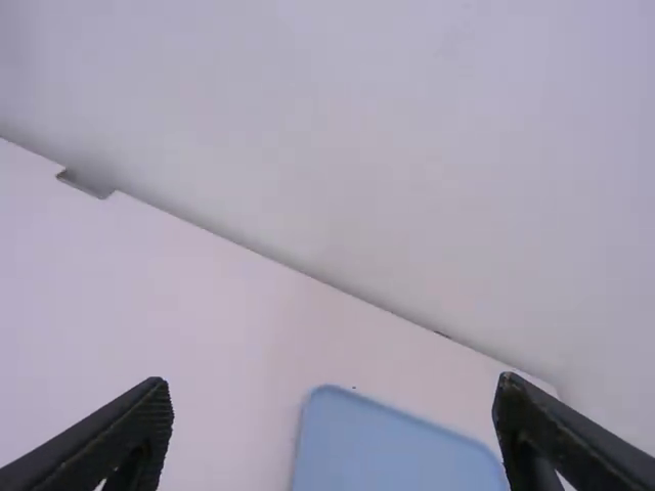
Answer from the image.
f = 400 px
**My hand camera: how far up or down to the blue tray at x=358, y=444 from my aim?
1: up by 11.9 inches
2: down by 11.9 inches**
2

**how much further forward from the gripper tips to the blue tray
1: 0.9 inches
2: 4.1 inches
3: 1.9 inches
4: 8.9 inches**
4

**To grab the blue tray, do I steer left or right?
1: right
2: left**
1

